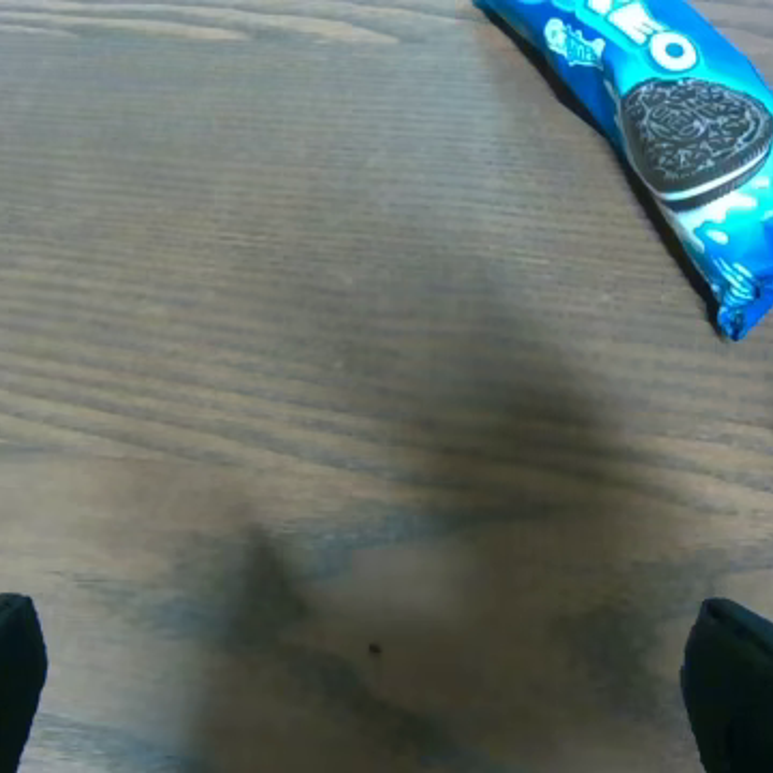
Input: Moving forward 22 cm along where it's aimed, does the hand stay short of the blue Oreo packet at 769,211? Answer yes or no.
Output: No
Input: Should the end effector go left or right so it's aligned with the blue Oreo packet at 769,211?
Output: Right
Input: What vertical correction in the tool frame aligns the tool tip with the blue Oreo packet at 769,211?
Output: 3.4 cm up
